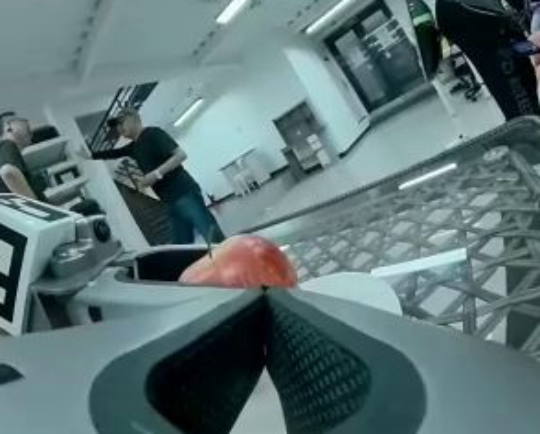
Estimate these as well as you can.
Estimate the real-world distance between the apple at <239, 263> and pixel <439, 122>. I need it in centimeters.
391.4 centimeters.
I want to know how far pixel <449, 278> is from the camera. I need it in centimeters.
19.5 centimeters.
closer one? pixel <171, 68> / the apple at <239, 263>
The apple at <239, 263>.
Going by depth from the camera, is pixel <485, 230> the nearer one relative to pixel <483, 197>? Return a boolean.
True
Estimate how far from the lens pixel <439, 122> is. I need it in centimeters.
314.7 centimeters.
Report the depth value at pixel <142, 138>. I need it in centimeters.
203.3 centimeters.
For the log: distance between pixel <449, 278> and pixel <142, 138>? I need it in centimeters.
226.8 centimeters.
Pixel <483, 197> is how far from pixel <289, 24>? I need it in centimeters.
556.5 centimeters.
